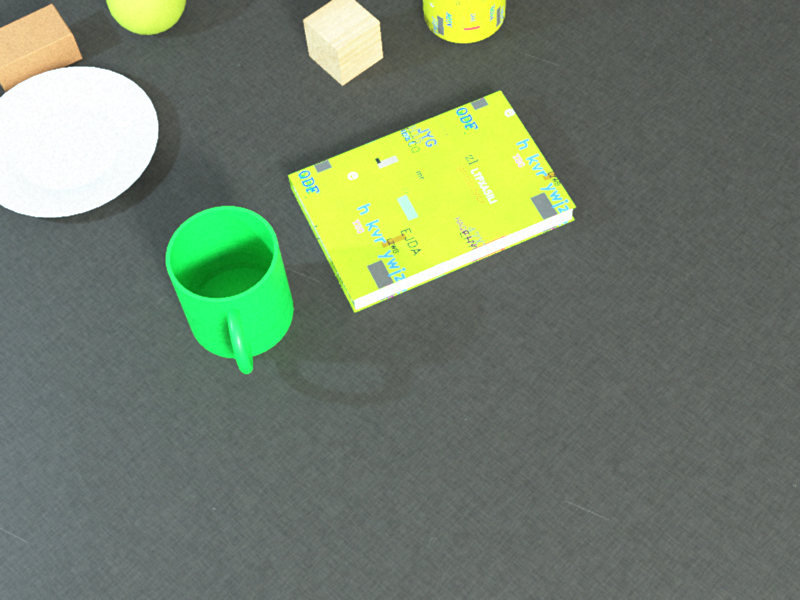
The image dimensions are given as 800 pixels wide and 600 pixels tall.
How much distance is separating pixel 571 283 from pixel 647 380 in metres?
0.11

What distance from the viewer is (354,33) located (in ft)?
3.80

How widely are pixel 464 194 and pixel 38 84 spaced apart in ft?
1.37

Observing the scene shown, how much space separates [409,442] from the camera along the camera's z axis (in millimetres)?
1008

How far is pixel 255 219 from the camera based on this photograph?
1015mm

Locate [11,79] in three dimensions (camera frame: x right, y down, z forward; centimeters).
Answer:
(-36.2, -20.5, 119.6)

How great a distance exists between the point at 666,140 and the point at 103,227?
0.50 metres

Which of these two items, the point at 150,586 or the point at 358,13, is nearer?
the point at 150,586

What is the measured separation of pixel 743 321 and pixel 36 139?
646 millimetres

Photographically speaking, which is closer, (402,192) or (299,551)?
(299,551)

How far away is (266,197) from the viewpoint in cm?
113.3

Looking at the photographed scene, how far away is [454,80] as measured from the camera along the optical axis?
118.8 cm

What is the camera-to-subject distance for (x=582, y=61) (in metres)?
1.19

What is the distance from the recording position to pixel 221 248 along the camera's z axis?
3.484ft

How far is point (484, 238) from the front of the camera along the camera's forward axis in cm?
107.5

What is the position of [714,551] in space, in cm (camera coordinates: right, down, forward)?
(23.3, 18.6, 95.1)
